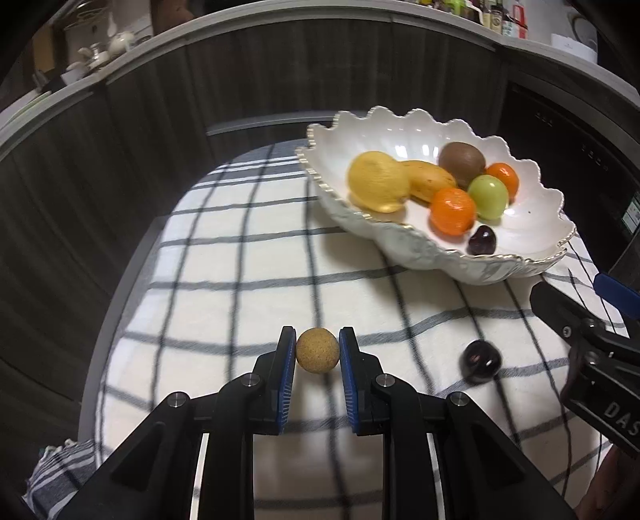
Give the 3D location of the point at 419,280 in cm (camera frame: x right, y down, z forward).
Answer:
(8.3, 0.8, 18.8)

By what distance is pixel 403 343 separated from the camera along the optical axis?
0.510 feet

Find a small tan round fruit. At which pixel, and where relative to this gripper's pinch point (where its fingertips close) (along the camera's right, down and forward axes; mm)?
(317,351), offset (1, 3, -19)

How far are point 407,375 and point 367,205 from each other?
146 mm

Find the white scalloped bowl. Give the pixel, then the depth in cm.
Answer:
[516,244], 19.0 cm

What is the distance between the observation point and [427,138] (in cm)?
28.7

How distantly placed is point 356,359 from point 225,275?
5.78 inches

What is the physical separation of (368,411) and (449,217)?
0.179 meters

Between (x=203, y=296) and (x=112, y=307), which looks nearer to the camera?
(x=203, y=296)

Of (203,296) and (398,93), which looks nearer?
(203,296)

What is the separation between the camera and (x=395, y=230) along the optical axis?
13.0 cm

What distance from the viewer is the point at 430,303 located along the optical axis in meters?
0.173

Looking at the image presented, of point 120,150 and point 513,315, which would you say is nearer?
point 513,315

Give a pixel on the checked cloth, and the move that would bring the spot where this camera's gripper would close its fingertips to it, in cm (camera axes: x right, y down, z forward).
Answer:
(239,280), offset (-6.3, -2.7, 6.5)

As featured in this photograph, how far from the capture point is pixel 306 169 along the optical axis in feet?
0.623

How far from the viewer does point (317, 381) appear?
0.468ft

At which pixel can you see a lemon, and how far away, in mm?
[378,180], 191 mm

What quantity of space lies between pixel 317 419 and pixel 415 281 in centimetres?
12.7

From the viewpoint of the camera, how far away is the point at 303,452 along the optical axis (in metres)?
0.114

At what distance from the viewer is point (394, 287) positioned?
18.4 centimetres

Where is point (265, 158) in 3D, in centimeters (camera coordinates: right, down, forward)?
(-7.7, -16.7, 33.7)

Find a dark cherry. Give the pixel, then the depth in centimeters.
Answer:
[482,239], 17.5 centimeters
